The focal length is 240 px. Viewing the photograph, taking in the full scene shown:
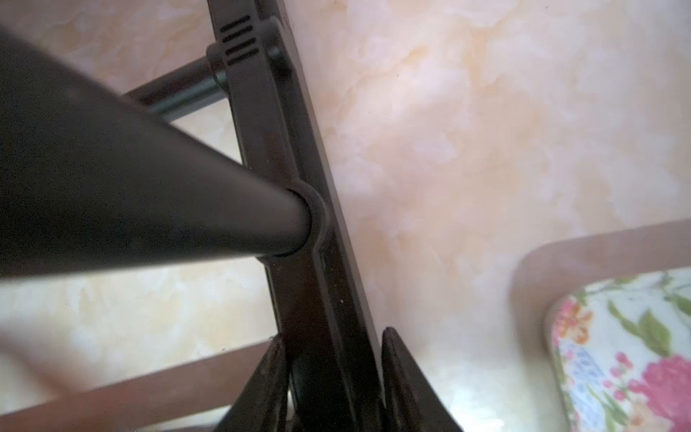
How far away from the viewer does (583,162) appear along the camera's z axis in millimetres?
111

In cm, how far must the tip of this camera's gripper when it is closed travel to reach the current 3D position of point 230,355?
6.7

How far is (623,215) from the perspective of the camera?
10.6 centimetres

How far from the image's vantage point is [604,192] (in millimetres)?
108

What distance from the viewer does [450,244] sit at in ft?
0.379

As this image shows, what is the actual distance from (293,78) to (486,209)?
10.6 cm

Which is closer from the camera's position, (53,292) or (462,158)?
(462,158)

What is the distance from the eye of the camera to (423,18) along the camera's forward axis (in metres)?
0.132

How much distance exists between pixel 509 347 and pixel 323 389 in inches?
3.34

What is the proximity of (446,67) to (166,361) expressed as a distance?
0.209m

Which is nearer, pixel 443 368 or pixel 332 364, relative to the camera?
pixel 332 364

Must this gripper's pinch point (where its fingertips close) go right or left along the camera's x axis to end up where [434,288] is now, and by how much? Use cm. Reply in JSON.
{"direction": "right", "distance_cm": 4.6}

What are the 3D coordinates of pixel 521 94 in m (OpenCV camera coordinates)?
(0.091, -0.052, 0.119)

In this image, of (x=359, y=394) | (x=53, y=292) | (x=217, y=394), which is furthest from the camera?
(x=53, y=292)

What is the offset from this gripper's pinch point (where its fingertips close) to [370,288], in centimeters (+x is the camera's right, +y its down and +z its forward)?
(1.6, -1.4, 2.3)

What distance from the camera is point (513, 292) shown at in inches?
4.27

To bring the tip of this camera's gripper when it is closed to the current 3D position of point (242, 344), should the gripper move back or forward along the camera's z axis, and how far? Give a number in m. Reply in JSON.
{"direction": "forward", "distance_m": 0.031}

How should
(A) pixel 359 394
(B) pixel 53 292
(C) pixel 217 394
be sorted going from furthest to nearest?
(B) pixel 53 292 > (C) pixel 217 394 > (A) pixel 359 394

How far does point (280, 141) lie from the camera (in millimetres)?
95

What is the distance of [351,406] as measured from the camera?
7.6cm

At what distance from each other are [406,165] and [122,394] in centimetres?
19.0

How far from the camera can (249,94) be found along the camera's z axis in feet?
0.329

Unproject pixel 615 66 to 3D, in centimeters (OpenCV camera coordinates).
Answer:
(13.2, -6.2, 11.4)

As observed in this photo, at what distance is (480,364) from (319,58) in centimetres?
16.5

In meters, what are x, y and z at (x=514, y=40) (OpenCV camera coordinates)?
(0.091, -0.079, 0.123)

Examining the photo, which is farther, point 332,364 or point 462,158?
point 462,158

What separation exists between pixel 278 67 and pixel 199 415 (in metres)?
0.163
